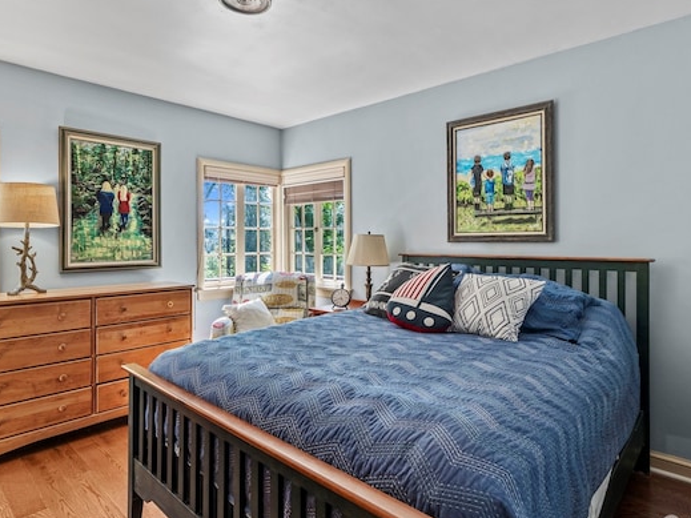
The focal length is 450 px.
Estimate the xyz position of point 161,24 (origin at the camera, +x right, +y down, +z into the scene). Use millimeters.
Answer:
(-991, -1261, 2389)

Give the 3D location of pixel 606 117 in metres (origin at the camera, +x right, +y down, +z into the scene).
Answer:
(1.52, -0.82, 2.65)

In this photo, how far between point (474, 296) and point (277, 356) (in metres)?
1.13

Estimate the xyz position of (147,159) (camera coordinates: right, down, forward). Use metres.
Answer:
(-1.60, -0.80, 3.56)

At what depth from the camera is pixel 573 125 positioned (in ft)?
9.11

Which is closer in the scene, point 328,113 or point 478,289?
point 478,289

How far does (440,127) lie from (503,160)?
0.60 metres

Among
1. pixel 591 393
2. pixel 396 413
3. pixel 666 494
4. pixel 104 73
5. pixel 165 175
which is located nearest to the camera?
pixel 396 413

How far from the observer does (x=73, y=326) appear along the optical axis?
8.95 feet

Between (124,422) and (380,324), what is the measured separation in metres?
2.02

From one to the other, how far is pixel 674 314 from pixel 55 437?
3.75m

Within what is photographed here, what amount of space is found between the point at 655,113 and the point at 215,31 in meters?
2.47

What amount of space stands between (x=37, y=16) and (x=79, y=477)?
8.03 ft

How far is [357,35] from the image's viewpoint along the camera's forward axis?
2552 mm

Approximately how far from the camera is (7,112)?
2.86 metres

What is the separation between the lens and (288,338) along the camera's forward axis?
2106 mm

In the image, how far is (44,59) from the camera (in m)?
2.82

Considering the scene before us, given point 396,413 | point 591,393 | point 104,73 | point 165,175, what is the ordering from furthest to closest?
point 165,175 → point 104,73 → point 591,393 → point 396,413

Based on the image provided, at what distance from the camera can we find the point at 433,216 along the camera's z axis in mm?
3437

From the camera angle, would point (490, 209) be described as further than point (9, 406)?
Yes

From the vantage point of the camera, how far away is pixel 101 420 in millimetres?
2865

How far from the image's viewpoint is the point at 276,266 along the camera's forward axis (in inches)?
182

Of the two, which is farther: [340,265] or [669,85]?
[340,265]
